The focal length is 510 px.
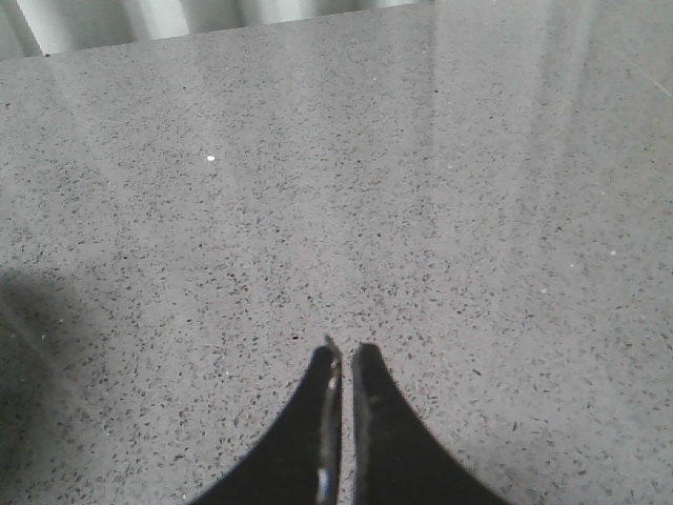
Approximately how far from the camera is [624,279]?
0.27m

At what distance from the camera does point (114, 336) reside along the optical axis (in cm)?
27.6

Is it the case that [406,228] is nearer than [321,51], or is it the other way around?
[406,228]

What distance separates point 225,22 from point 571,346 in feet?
1.69

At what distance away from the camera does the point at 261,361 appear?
0.26m

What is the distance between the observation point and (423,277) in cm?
28.7

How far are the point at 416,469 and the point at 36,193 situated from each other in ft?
1.29

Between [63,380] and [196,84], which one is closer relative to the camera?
[63,380]

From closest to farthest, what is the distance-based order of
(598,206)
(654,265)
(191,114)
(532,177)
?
(654,265)
(598,206)
(532,177)
(191,114)

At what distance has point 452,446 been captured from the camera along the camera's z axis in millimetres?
216

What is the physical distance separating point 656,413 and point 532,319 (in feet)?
0.21

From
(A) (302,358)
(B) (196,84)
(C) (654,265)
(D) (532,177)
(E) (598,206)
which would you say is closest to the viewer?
(A) (302,358)

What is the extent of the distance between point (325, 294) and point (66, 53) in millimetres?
468

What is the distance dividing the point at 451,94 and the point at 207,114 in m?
0.21

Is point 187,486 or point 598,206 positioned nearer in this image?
point 187,486

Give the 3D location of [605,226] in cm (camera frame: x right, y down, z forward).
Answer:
(15.5, -0.9, 30.4)

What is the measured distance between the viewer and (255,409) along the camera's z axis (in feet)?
0.78

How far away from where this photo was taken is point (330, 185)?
0.36m

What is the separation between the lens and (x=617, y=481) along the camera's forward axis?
0.20 meters

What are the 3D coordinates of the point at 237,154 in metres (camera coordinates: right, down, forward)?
(-0.079, -0.067, 0.395)

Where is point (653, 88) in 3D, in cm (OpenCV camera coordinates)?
(24.8, -12.1, 41.1)

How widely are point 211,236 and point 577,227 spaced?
0.22m

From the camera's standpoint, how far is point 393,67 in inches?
18.87
